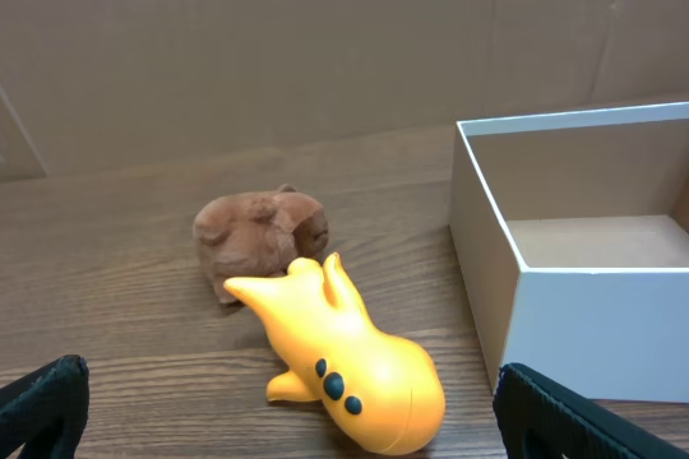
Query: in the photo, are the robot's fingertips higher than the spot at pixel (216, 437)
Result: Yes.
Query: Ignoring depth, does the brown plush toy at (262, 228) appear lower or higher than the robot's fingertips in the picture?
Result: The brown plush toy at (262, 228) is higher in the picture.
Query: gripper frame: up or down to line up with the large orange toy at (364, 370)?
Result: Move down.
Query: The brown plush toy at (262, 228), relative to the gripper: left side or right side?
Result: left
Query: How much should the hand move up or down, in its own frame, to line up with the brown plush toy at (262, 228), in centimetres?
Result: Go 7.0 centimetres down.
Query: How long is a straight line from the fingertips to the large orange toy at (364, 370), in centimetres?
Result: Distance is 11.9 centimetres.
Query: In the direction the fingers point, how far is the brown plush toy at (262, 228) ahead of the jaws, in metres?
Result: 0.223 metres.
